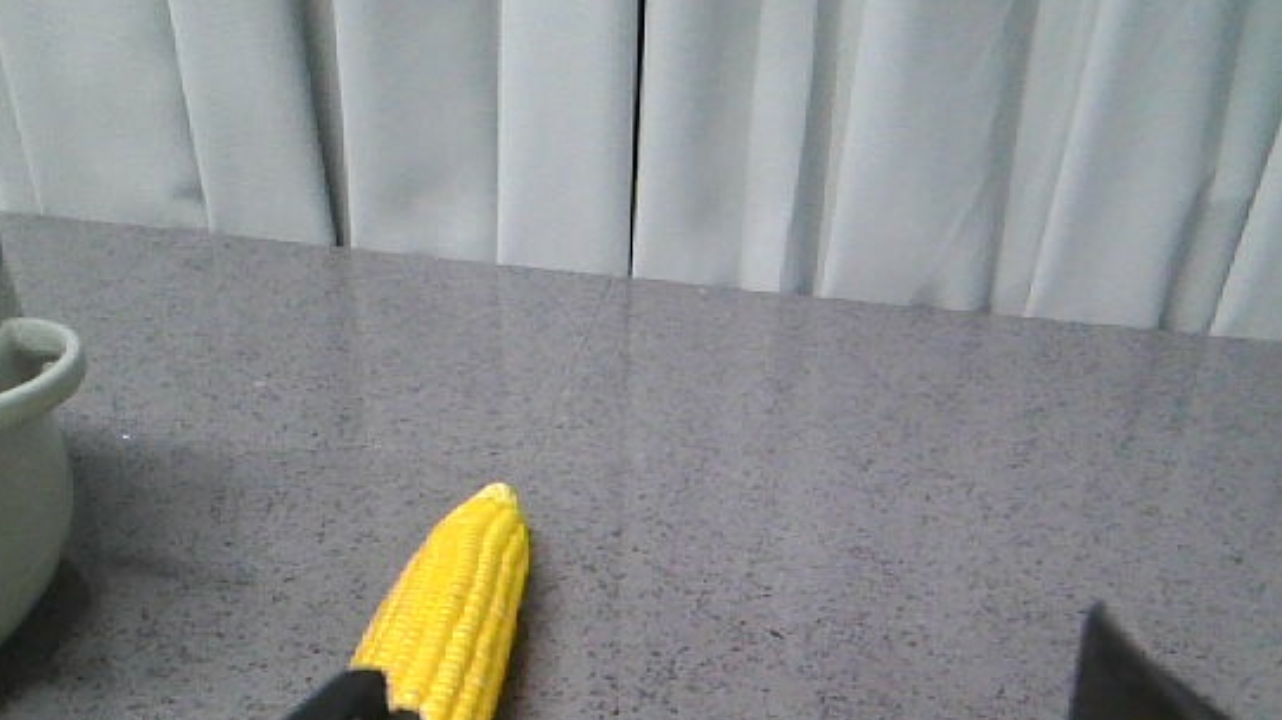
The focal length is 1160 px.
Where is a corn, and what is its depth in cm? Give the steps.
Pixel: (441, 633)
Edge pixels: (365, 632), (504, 670)
Span in the image = sqrt((504 - 365)**2 + (670 - 632)**2) = 144 px
Real span ~ 4.8 cm
Distance from the camera = focal length * real span / span in the image = 1160 * 4.8 / 144 = 38.7 cm
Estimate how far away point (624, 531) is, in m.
0.53
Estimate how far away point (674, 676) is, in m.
0.45
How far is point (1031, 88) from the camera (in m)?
0.71
